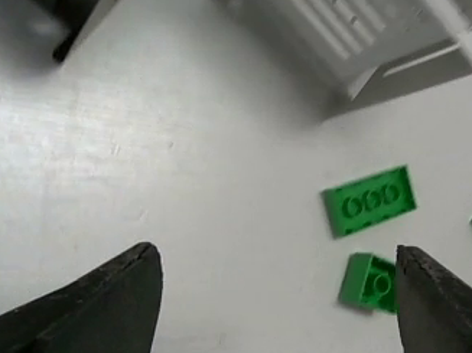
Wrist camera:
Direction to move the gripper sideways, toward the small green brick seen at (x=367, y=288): right.
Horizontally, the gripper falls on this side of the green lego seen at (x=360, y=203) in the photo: left
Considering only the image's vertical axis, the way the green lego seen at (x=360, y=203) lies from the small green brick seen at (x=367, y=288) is up.
